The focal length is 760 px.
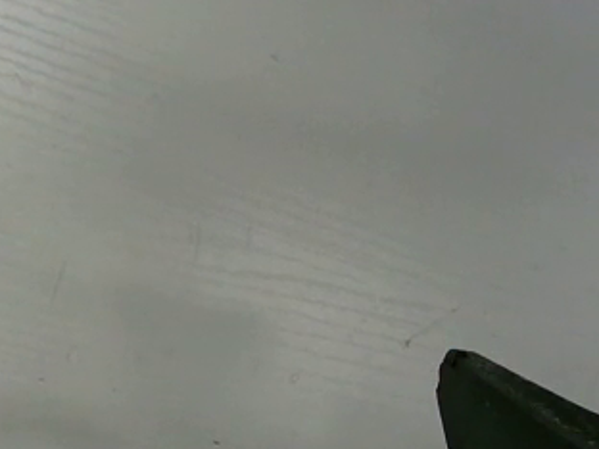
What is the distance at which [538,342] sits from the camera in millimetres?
237

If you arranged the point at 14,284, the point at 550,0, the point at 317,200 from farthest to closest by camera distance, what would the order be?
1. the point at 550,0
2. the point at 317,200
3. the point at 14,284

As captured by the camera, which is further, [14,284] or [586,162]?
[586,162]

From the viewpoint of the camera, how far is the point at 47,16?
195 millimetres

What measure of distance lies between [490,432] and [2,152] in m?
0.14

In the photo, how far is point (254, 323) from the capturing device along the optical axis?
209 millimetres

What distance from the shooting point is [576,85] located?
0.803 feet

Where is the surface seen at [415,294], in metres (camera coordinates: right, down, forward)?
(0.033, 0.021, 0.225)

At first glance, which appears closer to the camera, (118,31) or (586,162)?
(118,31)

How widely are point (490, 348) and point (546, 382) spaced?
0.02 meters

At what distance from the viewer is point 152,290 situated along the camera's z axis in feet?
0.66

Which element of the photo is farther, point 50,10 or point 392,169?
point 392,169

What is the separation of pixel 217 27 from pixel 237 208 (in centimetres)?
5.0

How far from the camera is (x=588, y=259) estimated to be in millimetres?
244

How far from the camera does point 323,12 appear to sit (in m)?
0.22

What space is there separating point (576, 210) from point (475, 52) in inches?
2.27

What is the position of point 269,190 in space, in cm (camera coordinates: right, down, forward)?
(-0.9, -0.9, 21.2)

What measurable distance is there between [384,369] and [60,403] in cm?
9.2

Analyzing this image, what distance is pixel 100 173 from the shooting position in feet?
0.65

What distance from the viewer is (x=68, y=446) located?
7.56 inches

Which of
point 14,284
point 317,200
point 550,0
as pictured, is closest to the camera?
point 14,284

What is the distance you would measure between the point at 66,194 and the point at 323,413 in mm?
94

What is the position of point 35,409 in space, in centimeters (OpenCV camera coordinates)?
(-6.9, 4.9, 19.0)
